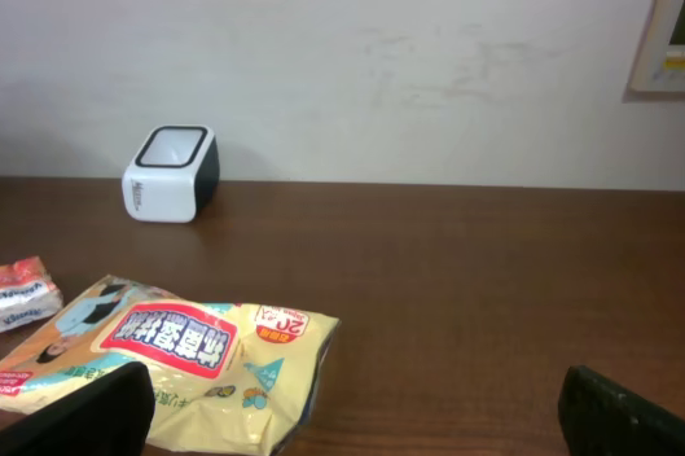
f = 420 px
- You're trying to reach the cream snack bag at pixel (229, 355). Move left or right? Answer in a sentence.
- Compared with the jaws, the cream snack bag at pixel (229, 355) is off to the left.
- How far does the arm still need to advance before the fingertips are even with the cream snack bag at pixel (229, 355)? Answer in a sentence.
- The approach-axis offset between the TCP and the cream snack bag at pixel (229, 355) is 15.4 cm.
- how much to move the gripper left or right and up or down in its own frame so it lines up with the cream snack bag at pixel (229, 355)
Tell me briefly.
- You'd move 8.6 cm to the left and 12.5 cm down.
